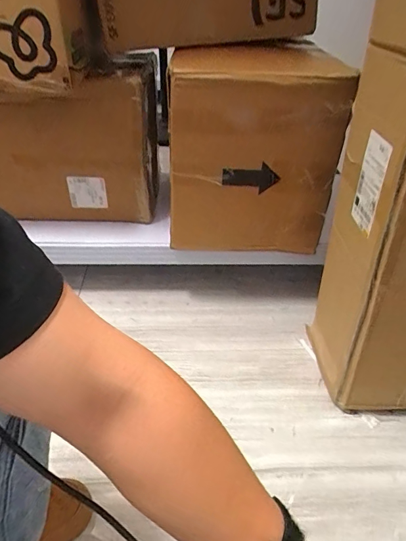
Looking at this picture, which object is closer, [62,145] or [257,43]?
[257,43]

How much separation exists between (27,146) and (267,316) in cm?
62.0

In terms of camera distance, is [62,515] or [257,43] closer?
[62,515]

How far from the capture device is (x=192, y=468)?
9.98 inches

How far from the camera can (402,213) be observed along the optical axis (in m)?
0.464

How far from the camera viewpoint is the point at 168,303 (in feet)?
2.889

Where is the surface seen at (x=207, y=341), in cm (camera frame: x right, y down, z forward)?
(0.9, 14.4, 80.2)

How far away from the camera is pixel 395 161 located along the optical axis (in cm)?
44.5

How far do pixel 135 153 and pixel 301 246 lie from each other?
1.267 feet

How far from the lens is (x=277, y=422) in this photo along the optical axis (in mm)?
664

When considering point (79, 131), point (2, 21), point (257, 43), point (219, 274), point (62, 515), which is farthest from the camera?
point (219, 274)

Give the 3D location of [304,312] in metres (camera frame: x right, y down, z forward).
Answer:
(0.226, 0.094, 0.878)

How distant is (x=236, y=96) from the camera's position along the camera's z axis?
2.167 ft

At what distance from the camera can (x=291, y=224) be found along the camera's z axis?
78.1cm

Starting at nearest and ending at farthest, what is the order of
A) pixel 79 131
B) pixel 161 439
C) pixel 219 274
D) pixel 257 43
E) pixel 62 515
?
pixel 161 439 < pixel 62 515 < pixel 257 43 < pixel 79 131 < pixel 219 274

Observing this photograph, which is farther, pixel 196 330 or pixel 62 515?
pixel 196 330

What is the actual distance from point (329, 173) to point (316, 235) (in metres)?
0.128

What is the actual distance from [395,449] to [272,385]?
0.713 ft

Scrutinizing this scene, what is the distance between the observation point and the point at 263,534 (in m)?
0.267

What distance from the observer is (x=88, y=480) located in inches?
22.86

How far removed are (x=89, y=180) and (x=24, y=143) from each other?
0.144 meters

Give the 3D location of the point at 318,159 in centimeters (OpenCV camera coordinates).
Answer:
(20.7, -19.7, 70.3)

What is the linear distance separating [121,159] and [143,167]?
0.159 ft
